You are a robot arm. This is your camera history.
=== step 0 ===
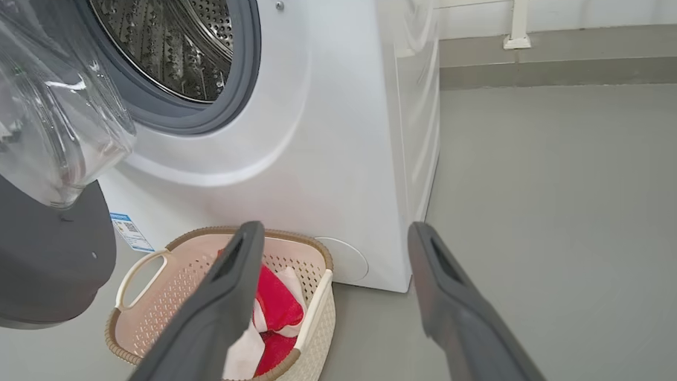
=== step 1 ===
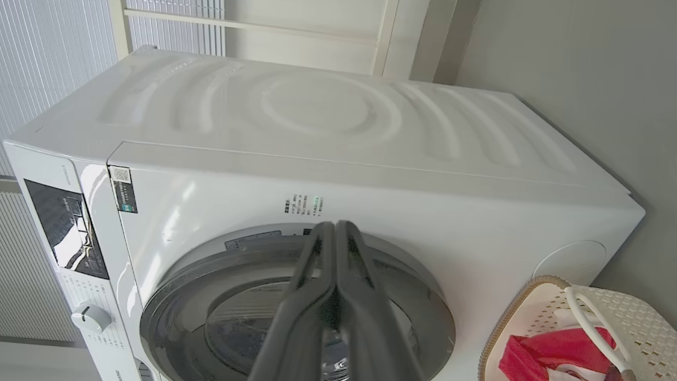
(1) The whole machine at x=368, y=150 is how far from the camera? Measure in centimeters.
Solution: Approximately 55.0 centimetres.
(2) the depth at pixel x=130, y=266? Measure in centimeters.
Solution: Approximately 49.4 centimetres.
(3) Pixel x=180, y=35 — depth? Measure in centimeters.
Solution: Approximately 120.7 centimetres.
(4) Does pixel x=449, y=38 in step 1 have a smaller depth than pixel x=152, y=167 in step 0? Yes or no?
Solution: No.
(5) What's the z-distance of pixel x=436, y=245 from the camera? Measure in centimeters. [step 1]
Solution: Approximately 50.3 centimetres.
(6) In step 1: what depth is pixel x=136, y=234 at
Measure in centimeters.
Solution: Approximately 46.6 centimetres.
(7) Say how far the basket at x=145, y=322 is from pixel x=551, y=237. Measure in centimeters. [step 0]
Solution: Approximately 70.6 centimetres.
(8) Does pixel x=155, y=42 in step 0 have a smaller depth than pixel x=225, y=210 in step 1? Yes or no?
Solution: No.
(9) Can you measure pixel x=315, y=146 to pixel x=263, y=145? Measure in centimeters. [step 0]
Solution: Approximately 8.8 centimetres.
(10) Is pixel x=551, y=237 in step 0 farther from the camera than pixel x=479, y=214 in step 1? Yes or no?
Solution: Yes.
